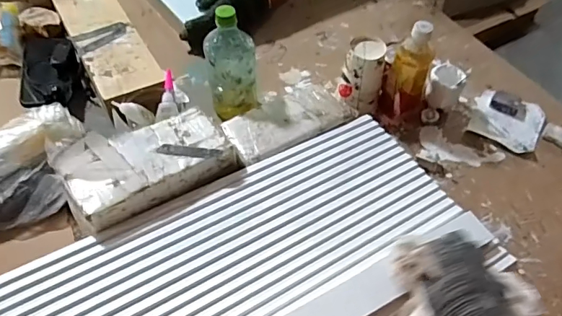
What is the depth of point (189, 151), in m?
0.64
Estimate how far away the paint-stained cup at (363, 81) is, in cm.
80.0
